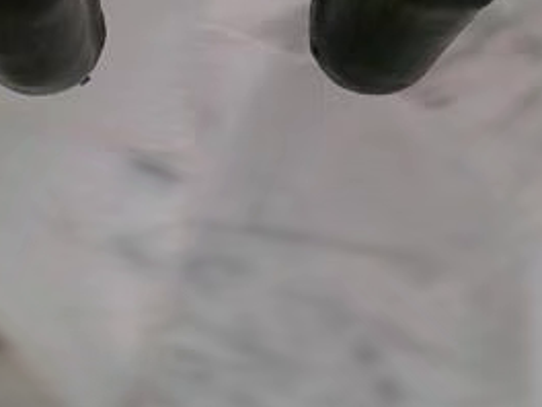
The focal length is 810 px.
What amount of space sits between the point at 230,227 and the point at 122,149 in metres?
0.118

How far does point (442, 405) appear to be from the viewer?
0.842 metres

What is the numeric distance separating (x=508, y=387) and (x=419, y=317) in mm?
129

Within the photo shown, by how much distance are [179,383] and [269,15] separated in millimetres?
341

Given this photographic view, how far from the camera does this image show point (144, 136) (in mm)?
653

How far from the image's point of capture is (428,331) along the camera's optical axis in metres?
0.811

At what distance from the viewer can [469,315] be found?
32.12 inches

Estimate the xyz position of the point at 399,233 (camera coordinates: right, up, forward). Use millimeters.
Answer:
(115, -26, 757)

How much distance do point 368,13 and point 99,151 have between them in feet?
1.906

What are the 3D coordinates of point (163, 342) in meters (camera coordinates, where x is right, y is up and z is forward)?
(-0.096, -0.122, 0.732)

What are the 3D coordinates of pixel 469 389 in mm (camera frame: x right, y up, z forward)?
(193, -181, 844)

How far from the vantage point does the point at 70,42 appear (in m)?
0.086

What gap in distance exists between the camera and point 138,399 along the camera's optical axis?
0.758m

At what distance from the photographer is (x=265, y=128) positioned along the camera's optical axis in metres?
0.681

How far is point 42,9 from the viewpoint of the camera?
0.075m

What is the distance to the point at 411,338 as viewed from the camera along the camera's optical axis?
80.8 cm
